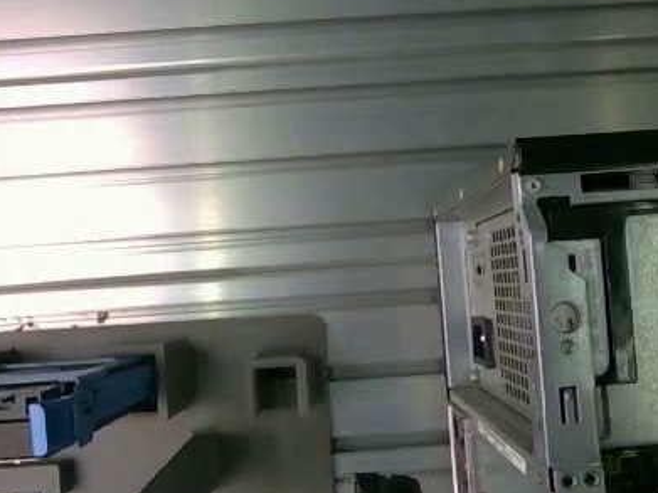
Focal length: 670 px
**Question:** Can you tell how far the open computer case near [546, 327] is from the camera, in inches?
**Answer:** It's 7.9 in away.

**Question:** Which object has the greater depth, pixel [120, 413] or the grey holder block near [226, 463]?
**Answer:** The grey holder block near [226, 463], it's more distant.

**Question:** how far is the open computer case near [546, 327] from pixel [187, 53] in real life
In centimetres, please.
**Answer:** Straight line: 27.1 cm.

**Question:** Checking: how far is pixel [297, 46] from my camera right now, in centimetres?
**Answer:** Roughly 38.4 cm from the viewpoint.

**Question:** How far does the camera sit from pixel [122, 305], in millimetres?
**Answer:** It's 375 mm away.

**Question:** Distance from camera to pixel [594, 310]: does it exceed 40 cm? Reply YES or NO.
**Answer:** NO

